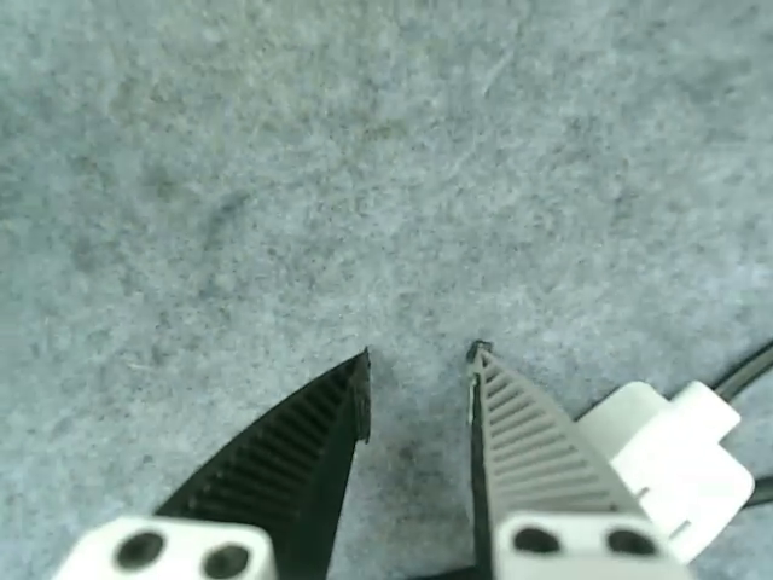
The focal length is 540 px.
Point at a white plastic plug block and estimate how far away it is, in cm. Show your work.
Pixel: (670, 453)
Edges: (629, 383), (732, 517)
Size in the image = sqrt((732 - 629)^2 + (517 - 383)^2) = 169 px
Real size: about 3.5 cm
Distance = focal length * real size / size in the image = 540 * 3.5 / 169 = 11.2 cm
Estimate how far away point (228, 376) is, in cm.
12.4
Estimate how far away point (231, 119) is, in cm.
10.5
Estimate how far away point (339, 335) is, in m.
0.119
